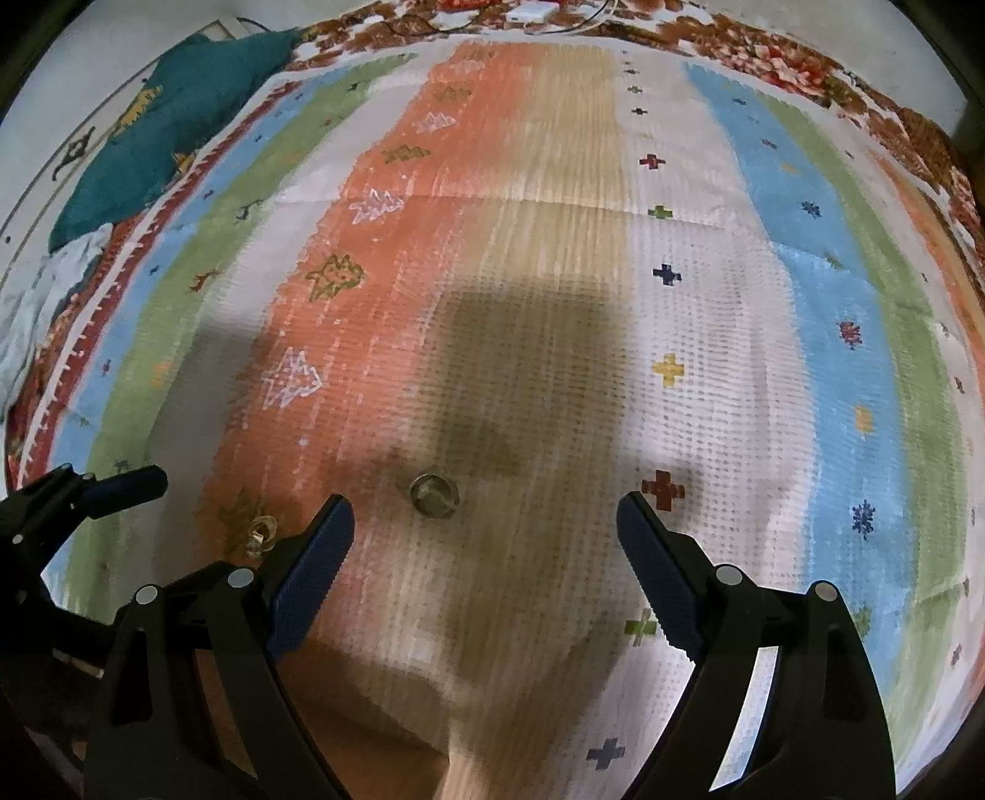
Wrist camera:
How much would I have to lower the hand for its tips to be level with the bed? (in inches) 0.9
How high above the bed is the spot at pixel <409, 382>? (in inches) 0.0
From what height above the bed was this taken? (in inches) 6.1
